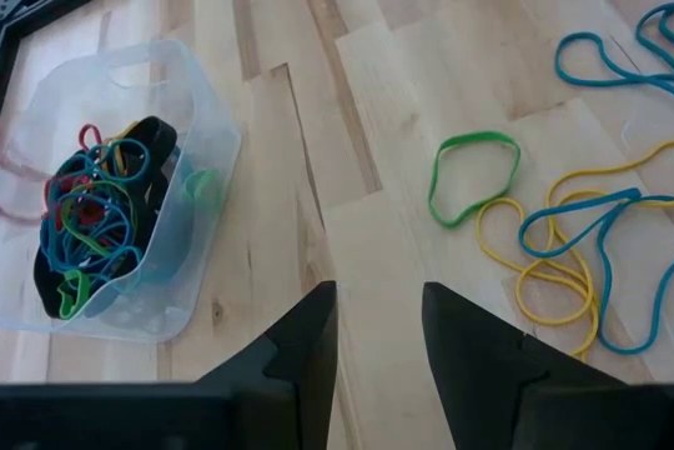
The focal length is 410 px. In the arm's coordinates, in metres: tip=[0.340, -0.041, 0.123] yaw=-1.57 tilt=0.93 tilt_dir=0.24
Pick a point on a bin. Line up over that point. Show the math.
Bin: at (16, 250)
Where the gripper would land: (438, 380)
Offset right in the image ≈ -0.357 m
Offset up in the image ≈ 0.131 m
Image right, in the arm's axes = (cos(yaw), sin(yaw)) = (cos(-1.57), sin(-1.57)) = (0.001, -1.000)
Image up, in the arm's axes = (-sin(yaw), cos(yaw)) = (1.000, 0.001)
Move = offset right × image right + offset up × image up = -0.357 × (0.001, -1.000) + 0.131 × (1.000, 0.001) = (0.131, 0.357) m
Target = tip + move = (0.340, -0.041) + (0.131, 0.357) = (0.471, 0.316) m
Length of the move = √(0.131² + 0.357²) = 0.380 m
Lined up already (within 0.02 m)? 0.380 ≥ 0.02, so no
